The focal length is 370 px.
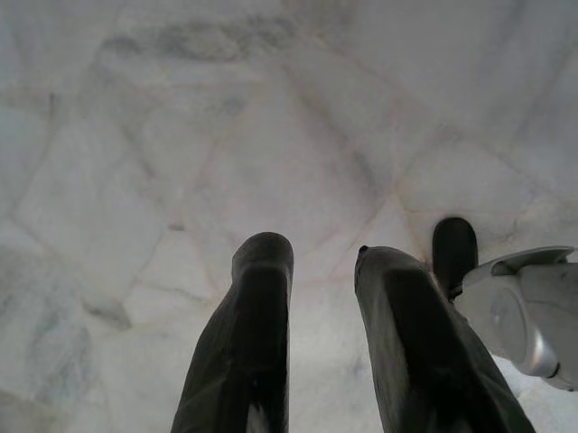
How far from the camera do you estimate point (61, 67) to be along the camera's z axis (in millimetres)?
796

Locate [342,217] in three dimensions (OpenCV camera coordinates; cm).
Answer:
(9.1, 0.4, 66.6)

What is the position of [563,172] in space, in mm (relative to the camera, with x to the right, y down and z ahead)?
(444, -70, 601)

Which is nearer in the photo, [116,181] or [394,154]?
[394,154]

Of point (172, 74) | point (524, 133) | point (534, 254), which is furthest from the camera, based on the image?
point (172, 74)

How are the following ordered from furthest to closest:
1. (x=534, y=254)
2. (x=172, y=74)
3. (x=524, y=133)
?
(x=172, y=74)
(x=524, y=133)
(x=534, y=254)

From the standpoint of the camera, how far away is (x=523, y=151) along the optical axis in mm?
609

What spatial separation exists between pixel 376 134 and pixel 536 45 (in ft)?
0.954

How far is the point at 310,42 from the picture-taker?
2.165 ft

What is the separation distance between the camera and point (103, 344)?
2.525 feet

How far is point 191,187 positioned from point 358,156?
0.320 metres

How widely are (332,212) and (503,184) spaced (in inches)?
11.41

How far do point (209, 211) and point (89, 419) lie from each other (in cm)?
53.3

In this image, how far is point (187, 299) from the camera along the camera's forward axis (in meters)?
0.730

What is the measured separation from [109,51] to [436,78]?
25.17 inches

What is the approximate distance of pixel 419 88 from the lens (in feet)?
2.071

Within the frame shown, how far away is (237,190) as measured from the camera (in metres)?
0.699

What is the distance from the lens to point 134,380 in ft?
2.503

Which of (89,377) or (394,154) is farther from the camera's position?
(89,377)

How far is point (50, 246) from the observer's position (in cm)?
78.7

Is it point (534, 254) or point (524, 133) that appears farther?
point (524, 133)

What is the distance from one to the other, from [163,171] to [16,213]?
0.376 m

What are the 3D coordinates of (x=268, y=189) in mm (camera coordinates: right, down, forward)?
(-43, -48, 689)
